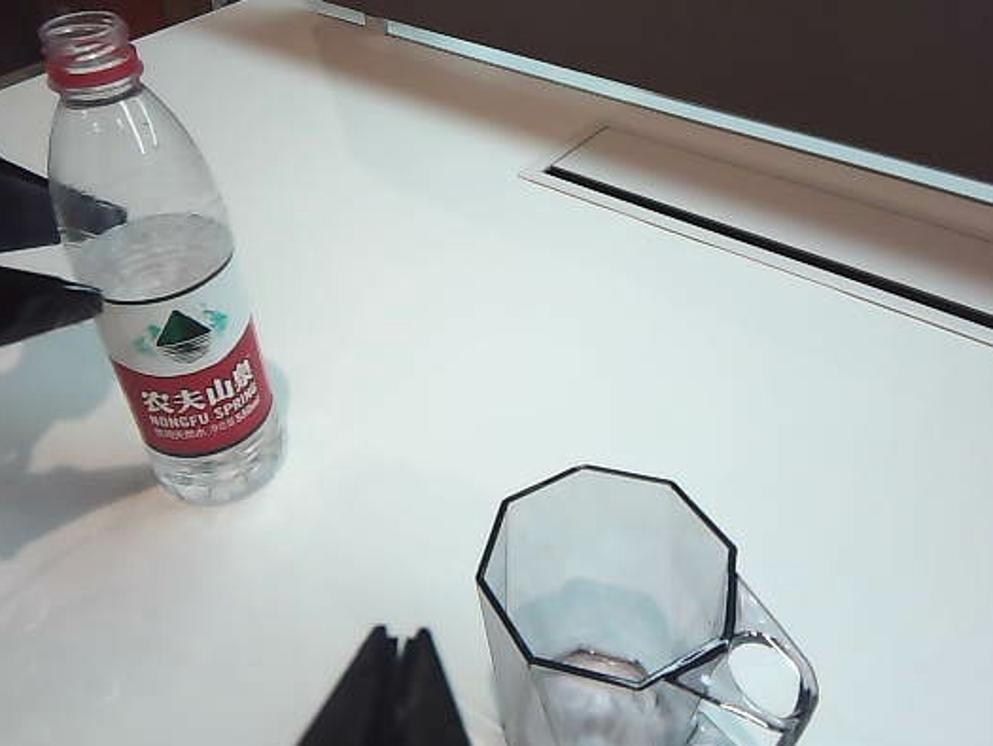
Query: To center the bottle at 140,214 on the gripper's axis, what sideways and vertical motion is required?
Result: 11.9 cm left, 4.5 cm down
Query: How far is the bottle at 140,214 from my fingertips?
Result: around 25.5 cm
